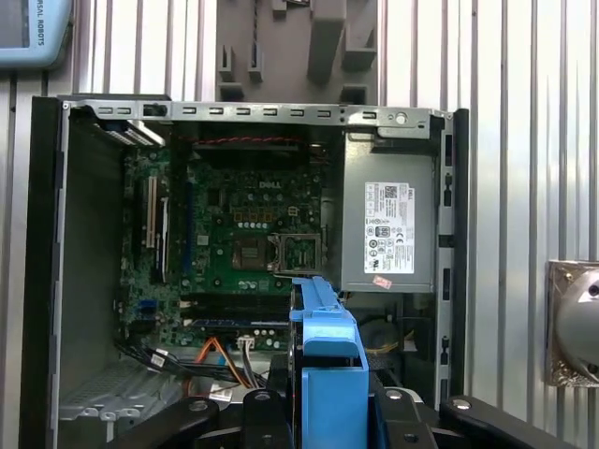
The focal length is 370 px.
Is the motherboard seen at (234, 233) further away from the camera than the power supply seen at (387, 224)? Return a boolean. true
